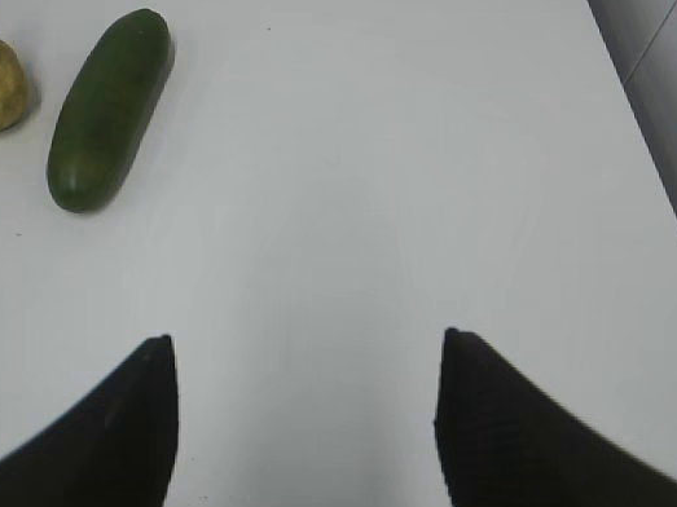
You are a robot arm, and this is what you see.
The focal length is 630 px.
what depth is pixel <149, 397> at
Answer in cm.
9.8

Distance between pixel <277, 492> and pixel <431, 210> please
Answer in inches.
8.0

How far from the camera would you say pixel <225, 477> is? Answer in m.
0.316

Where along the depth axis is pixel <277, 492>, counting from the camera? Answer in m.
0.316

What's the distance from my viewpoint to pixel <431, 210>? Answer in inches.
16.7

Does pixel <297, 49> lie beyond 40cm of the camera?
Yes

